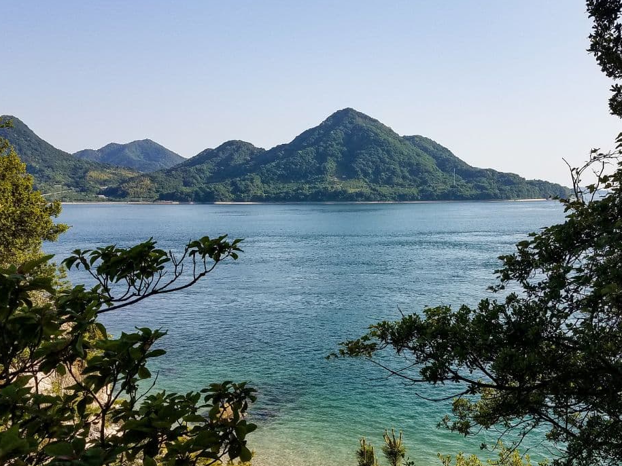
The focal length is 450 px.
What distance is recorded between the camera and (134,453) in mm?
2760

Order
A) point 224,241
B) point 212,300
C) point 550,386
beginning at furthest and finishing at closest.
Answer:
point 212,300
point 550,386
point 224,241

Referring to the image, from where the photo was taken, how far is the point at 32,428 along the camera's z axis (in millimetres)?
2652

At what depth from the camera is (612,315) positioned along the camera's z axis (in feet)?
17.4

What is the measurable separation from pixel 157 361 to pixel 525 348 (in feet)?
89.4

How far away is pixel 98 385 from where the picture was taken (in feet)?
10.2

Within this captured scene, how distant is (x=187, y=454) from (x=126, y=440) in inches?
16.4

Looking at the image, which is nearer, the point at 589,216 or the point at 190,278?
the point at 589,216

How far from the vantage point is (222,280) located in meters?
52.7

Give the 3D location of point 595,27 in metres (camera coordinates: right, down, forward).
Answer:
(4.08, -2.95, 6.18)

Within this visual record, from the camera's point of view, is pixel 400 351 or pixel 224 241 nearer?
pixel 224 241

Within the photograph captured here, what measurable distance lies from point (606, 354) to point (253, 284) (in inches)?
1791

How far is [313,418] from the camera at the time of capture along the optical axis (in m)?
20.7

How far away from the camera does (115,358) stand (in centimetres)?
295

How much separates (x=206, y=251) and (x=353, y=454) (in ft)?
55.5

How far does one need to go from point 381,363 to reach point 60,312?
2400 cm

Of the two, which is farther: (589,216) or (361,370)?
(361,370)

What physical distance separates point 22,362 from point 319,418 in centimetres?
1885

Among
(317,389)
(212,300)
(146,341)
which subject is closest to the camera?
(146,341)

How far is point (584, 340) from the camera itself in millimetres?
4997

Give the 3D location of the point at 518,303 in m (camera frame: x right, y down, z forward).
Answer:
(3.00, 1.02, 6.22)

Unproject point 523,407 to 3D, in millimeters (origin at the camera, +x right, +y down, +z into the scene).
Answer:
(2608, 2155, 5254)

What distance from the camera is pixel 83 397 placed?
3096 millimetres
